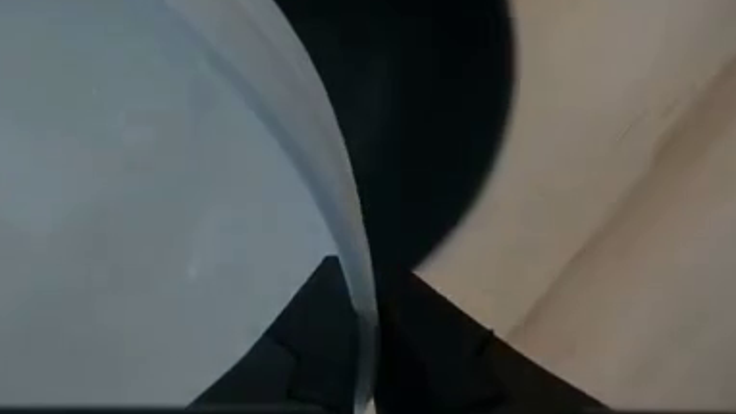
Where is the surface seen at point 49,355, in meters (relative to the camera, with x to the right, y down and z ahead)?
(-0.078, 0.036, 0.146)

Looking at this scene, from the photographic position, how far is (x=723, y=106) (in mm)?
351

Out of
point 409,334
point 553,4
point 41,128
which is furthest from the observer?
point 553,4

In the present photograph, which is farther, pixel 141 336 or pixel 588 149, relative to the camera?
pixel 588 149

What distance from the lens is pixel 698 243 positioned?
36.2cm

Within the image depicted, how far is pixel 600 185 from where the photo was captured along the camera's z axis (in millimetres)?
358

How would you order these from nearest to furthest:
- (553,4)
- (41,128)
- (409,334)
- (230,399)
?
(230,399) < (409,334) < (41,128) < (553,4)

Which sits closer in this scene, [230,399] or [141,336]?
[230,399]

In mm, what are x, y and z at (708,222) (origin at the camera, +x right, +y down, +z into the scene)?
(186, 8, 360)

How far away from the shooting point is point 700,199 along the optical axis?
358mm

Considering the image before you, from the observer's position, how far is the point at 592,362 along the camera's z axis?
372 mm

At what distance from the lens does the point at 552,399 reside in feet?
0.206

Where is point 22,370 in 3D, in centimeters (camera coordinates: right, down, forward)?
(-8.4, 4.0, 14.5)

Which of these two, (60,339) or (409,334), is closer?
(409,334)

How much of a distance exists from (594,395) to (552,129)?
156 millimetres

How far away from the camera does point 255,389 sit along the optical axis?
0.062 m

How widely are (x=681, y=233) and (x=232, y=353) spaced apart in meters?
0.302

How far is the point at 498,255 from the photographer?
364 millimetres

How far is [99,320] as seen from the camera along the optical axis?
0.146m

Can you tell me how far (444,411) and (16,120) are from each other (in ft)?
0.365

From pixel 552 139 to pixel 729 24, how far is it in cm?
10.9

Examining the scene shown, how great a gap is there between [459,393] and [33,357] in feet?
0.403
